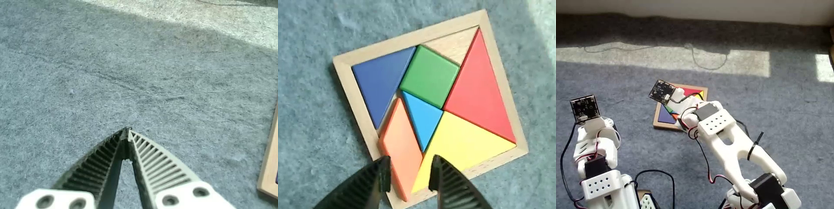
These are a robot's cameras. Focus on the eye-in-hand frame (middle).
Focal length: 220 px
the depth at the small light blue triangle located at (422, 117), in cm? 16.6 cm
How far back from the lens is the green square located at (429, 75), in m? 0.166 m
